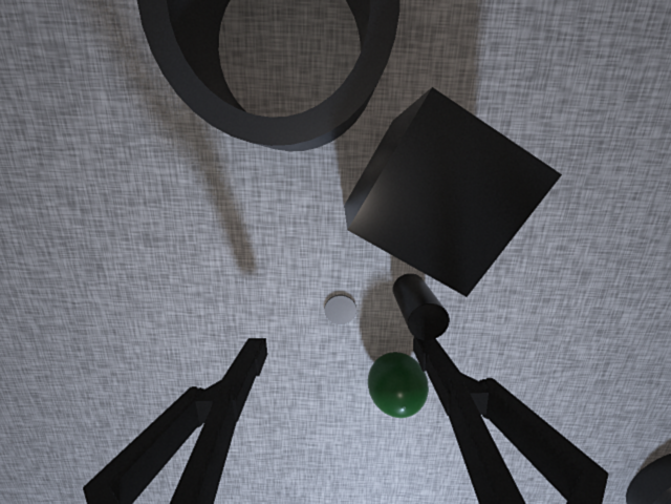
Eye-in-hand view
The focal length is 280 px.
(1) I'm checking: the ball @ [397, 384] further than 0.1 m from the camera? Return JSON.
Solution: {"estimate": true}
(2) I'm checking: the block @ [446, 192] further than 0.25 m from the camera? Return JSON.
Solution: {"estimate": false}
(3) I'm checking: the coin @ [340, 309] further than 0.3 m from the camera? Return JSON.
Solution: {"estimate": false}
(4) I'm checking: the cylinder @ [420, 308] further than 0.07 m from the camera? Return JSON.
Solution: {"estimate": true}
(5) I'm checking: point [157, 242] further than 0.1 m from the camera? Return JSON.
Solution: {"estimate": true}
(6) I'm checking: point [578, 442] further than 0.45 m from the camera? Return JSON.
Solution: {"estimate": false}
